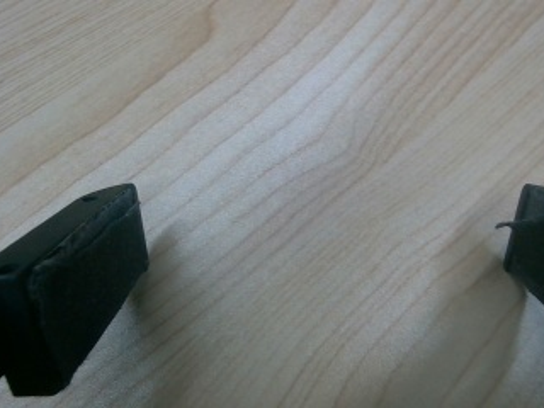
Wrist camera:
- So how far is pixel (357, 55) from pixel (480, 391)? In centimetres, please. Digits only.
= 10.4
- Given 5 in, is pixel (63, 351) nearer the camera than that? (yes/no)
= yes
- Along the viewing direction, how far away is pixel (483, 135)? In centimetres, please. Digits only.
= 10.8
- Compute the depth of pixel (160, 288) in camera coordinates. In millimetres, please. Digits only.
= 96
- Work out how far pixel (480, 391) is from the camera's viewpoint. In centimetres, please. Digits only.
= 8.2
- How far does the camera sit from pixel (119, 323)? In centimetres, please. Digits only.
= 9.4
